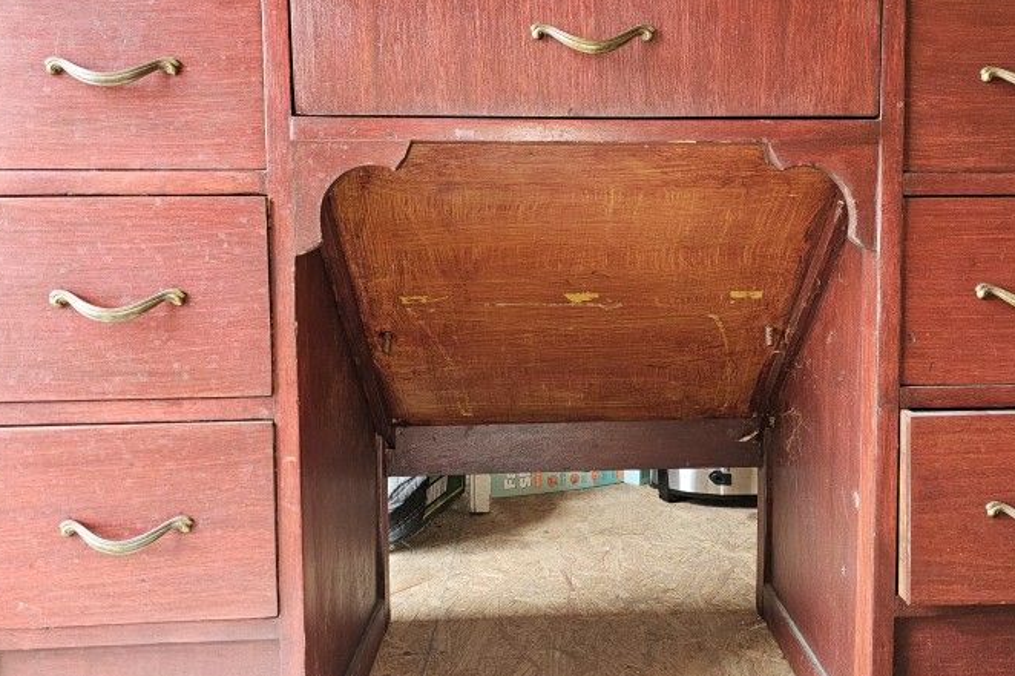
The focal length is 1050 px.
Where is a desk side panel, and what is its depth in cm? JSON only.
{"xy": [335, 523], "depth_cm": 100.8}
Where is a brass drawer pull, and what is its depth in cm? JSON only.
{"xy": [112, 75], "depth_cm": 81.2}
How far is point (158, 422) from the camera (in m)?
0.85
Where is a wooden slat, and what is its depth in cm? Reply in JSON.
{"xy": [572, 446], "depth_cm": 124.6}
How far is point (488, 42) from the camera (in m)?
0.84
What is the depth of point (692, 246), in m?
1.00
